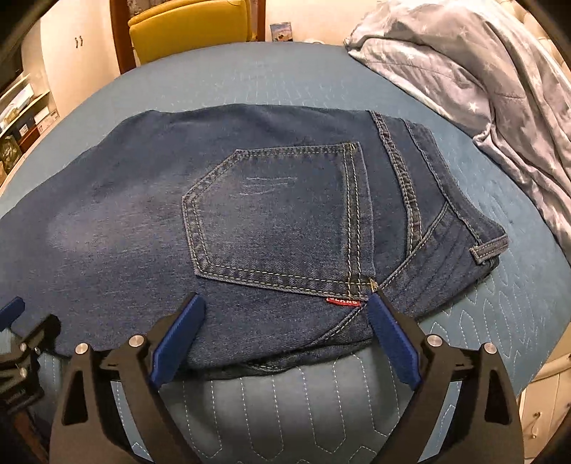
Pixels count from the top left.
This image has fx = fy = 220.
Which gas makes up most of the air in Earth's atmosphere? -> Nitrogen
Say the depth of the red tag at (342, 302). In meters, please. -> 0.116
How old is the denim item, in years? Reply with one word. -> Unknown
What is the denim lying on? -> The denim is lying on a grey-blue quilted surface.
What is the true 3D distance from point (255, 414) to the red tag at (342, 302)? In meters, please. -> 0.085
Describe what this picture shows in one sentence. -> A folded piece of dark denim clothing lies on a grey-blue quilted surface, with black and blue gripper fingers at the bottom edge and a silvery cloth at the upper right.
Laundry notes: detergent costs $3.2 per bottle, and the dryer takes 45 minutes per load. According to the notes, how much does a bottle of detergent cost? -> $3.2 per bottle
